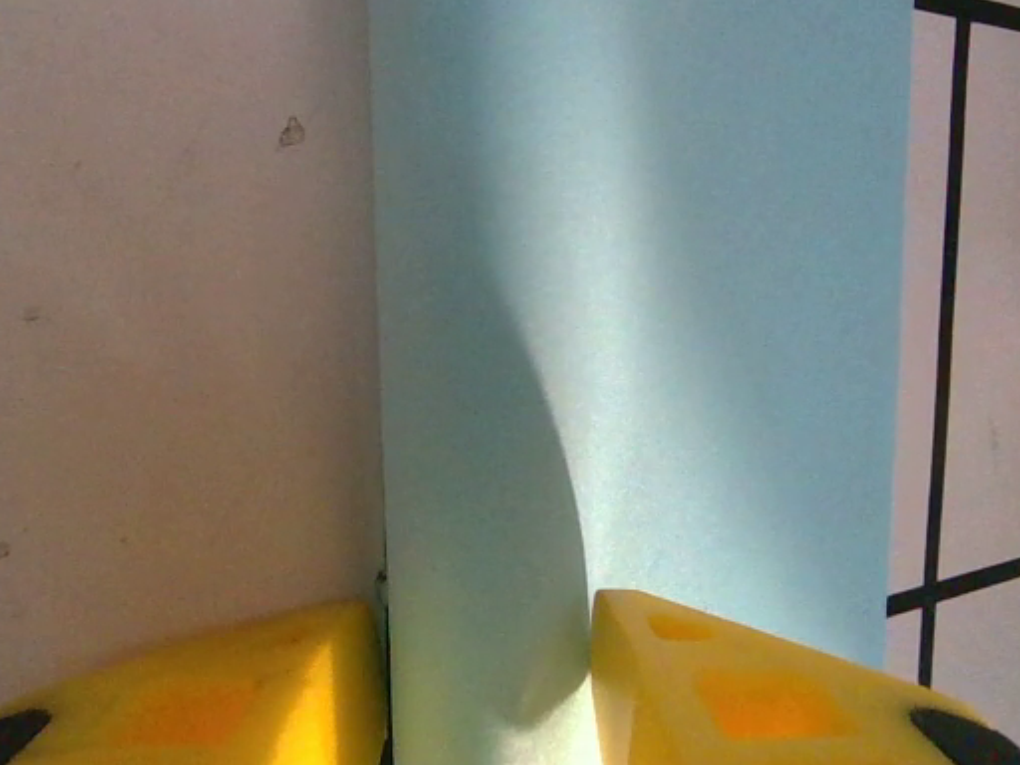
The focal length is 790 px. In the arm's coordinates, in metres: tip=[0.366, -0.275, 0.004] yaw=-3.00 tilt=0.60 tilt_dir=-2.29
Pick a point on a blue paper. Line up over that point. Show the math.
Blue paper: at (638, 60)
Going straight down, the gripper lands at: (471, 625)
Offset right in the picture ≈ 0.023 m
Offset up in the picture ≈ 0.068 m
Picture right, in the arm's axes = (cos(yaw), sin(yaw)) = (cos(-3.00), sin(-3.00)) = (-0.990, -0.141)
Picture up, in the arm's axes = (-sin(yaw), cos(yaw)) = (0.141, -0.990)
Move = offset right · picture right + offset up · picture up = 0.023 · (-0.990, -0.141) + 0.068 · (0.141, -0.990) = (-0.013, -0.071) m
New position = tip + move = (0.366, -0.275) + (-0.013, -0.071) = (0.353, -0.346) m
Length of the move = √((-0.013)² + (-0.071)²) = 0.072 m
Lined up before moving (within 0.02 m)? 0.072 ≥ 0.02, so no
